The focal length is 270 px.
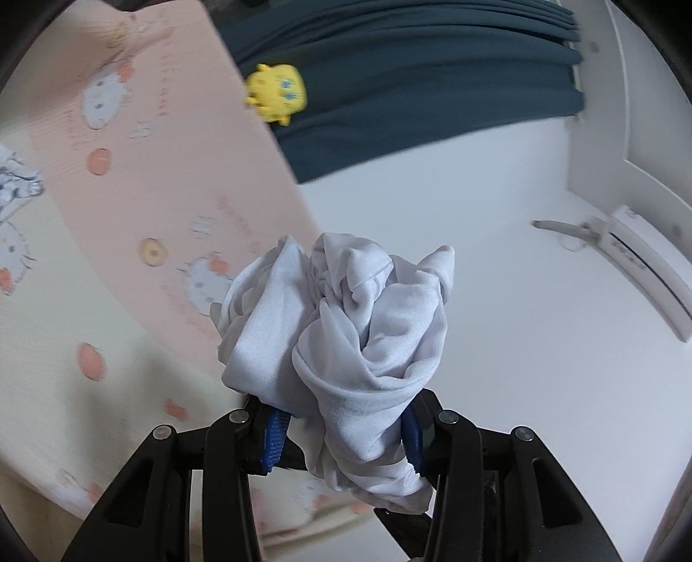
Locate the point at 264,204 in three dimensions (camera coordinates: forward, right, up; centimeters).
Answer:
(60.4, -19.1, 21.1)

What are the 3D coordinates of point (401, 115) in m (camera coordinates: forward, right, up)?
(0.640, 0.168, 0.515)

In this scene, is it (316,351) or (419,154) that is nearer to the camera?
(316,351)

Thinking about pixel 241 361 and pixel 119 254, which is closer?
pixel 241 361

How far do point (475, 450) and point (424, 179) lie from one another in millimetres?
888

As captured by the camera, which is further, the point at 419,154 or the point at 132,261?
the point at 419,154

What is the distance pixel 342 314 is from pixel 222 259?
1.893 ft

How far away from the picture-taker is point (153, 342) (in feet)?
1.200

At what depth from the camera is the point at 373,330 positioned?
0.085 meters

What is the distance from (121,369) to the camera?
0.265m

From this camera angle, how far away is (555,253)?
887 millimetres

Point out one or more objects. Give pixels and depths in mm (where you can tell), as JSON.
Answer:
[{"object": "striped garment", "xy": [17, 190]}, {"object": "white garment", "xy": [346, 328], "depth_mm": 82}, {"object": "yellow plush toy", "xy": [277, 93], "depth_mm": 484}, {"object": "dark teal curtain", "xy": [411, 87], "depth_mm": 585}]

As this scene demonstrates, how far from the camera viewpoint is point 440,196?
86.4 centimetres

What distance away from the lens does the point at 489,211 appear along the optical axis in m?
0.973

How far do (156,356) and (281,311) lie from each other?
411 mm

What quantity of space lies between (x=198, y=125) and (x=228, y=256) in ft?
1.040

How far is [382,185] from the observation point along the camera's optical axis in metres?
0.780

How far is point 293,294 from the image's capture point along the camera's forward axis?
9.4 cm
